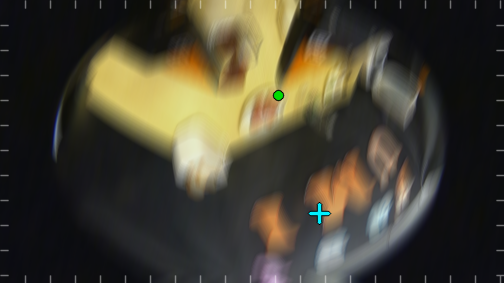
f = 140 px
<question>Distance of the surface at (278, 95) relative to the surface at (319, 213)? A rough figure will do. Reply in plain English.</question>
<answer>Around 69 centimetres.</answer>
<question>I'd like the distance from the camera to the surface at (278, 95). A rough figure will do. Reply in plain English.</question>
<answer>48 centimetres or so.</answer>
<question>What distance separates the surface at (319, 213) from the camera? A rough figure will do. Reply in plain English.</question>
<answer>Roughly 53 centimetres.</answer>
